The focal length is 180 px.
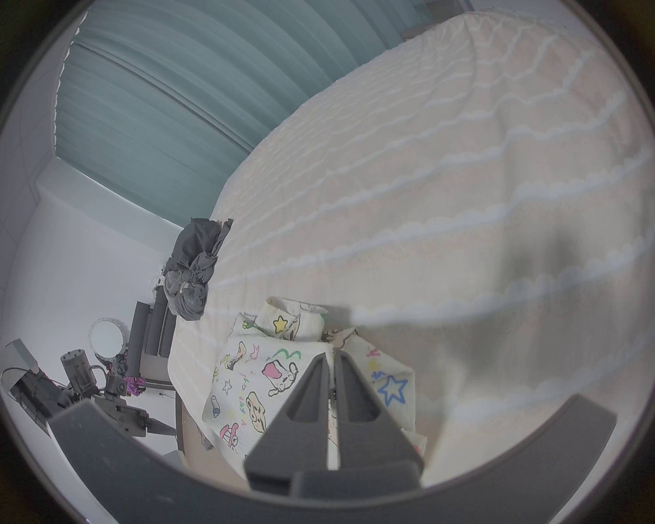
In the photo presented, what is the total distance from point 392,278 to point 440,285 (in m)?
0.045

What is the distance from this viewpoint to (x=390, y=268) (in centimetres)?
16.8

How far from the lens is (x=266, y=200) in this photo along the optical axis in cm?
45.1

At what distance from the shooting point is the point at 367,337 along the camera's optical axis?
0.157 m

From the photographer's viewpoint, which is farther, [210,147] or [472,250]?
[210,147]

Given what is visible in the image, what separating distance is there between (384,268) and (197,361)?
22.40 inches

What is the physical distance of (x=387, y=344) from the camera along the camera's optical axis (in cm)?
14.4

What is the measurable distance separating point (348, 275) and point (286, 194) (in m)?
0.277

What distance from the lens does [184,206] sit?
1671 mm

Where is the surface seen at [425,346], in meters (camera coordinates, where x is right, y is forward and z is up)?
(0.080, 0.124, -0.068)

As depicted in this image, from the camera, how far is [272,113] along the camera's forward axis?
102.6 cm

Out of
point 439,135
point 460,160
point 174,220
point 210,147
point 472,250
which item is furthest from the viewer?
point 174,220

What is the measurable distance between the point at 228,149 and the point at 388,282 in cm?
169.1

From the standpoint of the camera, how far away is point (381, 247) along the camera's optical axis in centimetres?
18.2

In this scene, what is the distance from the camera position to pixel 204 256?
21.60 inches

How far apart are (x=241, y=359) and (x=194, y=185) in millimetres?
2030

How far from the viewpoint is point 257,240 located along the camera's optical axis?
15.28 inches

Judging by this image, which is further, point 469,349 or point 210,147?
point 210,147

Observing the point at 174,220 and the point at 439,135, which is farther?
the point at 174,220

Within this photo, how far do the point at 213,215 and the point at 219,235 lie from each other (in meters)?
0.559

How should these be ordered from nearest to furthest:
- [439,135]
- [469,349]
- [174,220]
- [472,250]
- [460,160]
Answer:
[469,349] → [472,250] → [460,160] → [439,135] → [174,220]

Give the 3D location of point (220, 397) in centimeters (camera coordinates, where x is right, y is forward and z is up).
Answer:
(-14.5, 17.9, -18.3)

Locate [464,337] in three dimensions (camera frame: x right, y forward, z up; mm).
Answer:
(104, 107, -57)
